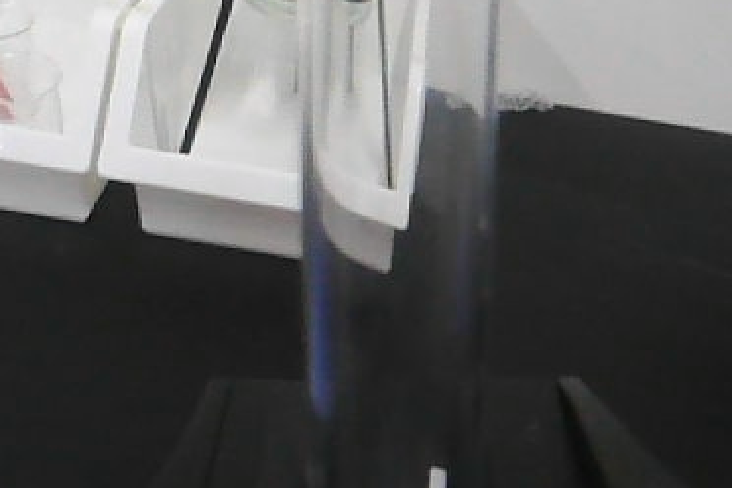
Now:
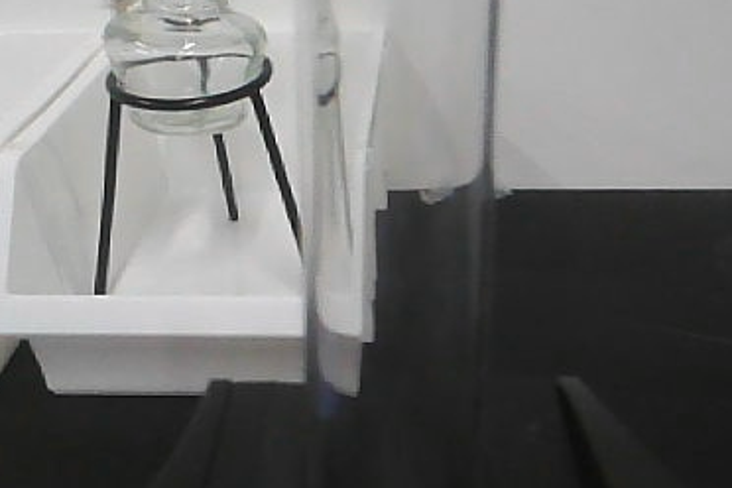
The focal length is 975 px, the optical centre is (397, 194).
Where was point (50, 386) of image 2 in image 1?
[143, 226]
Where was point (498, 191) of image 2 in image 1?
[541, 104]
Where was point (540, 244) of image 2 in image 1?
[576, 162]
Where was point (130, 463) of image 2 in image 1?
[217, 307]
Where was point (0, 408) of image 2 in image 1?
[97, 239]
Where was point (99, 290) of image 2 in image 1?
[186, 145]
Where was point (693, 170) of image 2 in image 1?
[720, 114]
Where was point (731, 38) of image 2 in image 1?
out of view
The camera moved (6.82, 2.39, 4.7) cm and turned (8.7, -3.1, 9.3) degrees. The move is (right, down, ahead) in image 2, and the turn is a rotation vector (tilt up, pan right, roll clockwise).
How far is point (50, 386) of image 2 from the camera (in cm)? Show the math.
Match in image 1: (143, 226)
Lens distortion: small
Without the rotation = (143, 226) rotated by (-8.7, 3.1, -9.3) degrees = (215, 411)
Parallax in x = 215 − 50 = 165 px
Pixels from centre = 215 − 397 = -182 px
Depth = (focal length × move right − pixels from centre × move ahead) ÷ parallax = (975 × 6.82 − (-182) × 4.7) ÷ 165 = (6649.5 − (-855.4)) ÷ 165 = 7504.9 ÷ 165 = 45.5 cm
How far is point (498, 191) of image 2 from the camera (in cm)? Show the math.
Match in image 1: (541, 104)
Lens distortion: small
Without the rotation = (541, 104) rotated by (-8.7, 3.1, -9.3) degrees = (590, 225)
Parallax in x = 590 − 498 = 92 px
Pixels from centre = 590 − 397 = 193 px
Depth = (focal length × move right − pixels from centre × move ahead) ÷ parallax = (975 × 6.82 − 193 × 4.7) ÷ 92 = (6649.5 − 907.1) ÷ 92 = 5742.4 ÷ 92 = 62.4 cm
